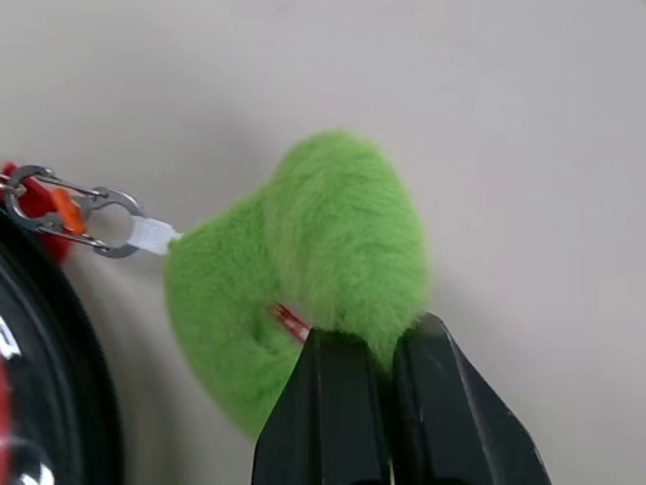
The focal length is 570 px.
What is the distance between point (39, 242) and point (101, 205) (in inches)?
0.75

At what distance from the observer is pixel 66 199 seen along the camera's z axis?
0.16 m

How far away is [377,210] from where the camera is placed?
87 millimetres

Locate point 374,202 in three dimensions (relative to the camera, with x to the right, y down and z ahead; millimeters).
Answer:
(8, -6, 88)

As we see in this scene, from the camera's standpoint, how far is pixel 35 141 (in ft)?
0.52

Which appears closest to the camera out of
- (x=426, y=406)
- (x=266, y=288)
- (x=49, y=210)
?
(x=426, y=406)

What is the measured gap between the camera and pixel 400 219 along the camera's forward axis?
0.09 meters

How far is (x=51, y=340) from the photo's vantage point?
0.12 metres

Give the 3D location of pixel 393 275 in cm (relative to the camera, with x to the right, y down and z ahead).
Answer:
(1.0, 0.5, 8.2)

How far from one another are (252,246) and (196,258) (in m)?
0.01

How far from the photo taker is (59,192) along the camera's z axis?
15.6 centimetres

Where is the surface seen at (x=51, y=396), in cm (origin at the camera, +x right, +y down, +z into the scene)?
(-5.9, 3.4, 12.1)

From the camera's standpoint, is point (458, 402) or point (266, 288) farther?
point (266, 288)

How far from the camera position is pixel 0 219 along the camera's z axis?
0.15 m

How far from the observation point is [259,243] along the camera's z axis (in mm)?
107

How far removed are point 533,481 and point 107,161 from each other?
0.459ft

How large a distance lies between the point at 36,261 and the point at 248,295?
2.28 inches

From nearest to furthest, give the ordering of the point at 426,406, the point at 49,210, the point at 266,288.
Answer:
the point at 426,406, the point at 266,288, the point at 49,210

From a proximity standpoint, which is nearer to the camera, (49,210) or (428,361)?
(428,361)

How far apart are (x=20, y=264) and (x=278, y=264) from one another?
0.07m

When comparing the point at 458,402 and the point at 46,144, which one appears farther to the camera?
the point at 46,144

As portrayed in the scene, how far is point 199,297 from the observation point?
11.9 cm

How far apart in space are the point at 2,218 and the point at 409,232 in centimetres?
11.6
